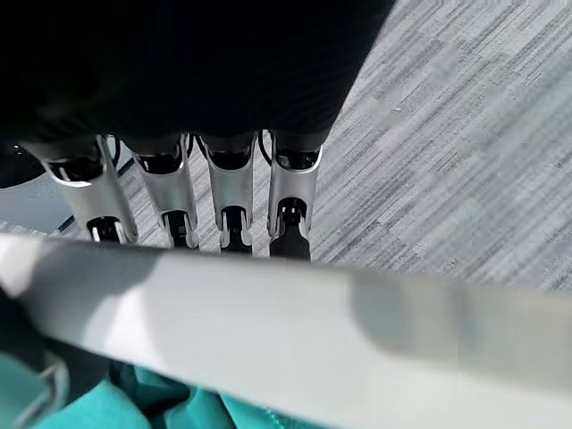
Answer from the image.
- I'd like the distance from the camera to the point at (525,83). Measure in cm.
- Approximately 53.6 cm.
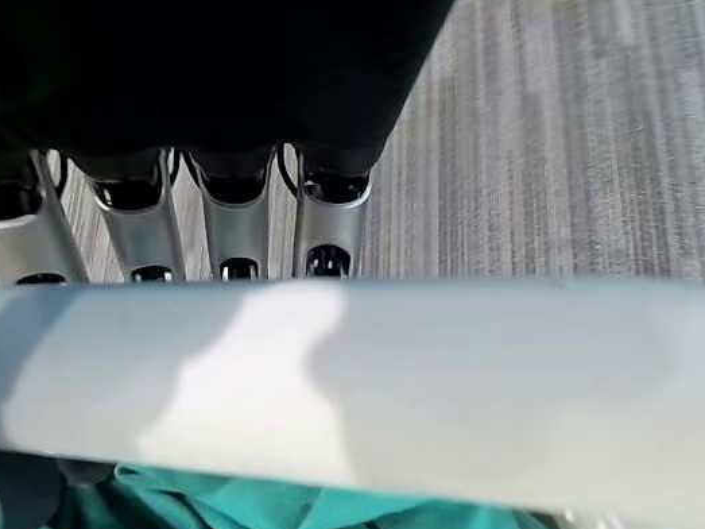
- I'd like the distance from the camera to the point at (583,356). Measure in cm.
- Approximately 7.1 cm.
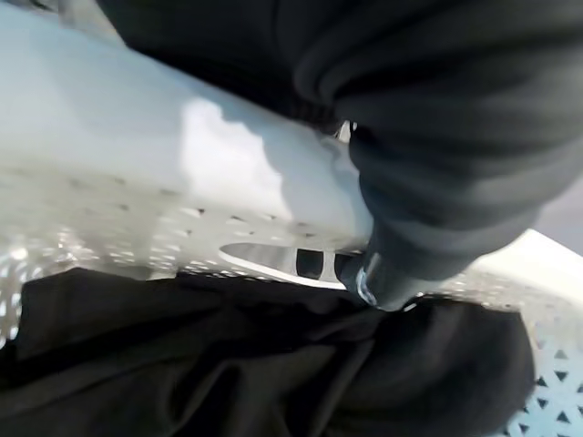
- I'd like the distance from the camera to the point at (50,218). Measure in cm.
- Approximately 9.7 cm.
